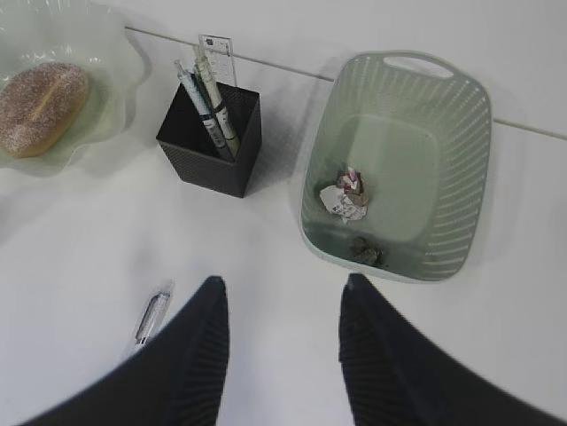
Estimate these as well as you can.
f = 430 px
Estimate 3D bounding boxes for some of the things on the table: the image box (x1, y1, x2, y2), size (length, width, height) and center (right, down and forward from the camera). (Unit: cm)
green plastic basket: [301, 51, 492, 281]; [25.9, 15.6, 8.1]; [11.6, -7.2, 44.4] cm

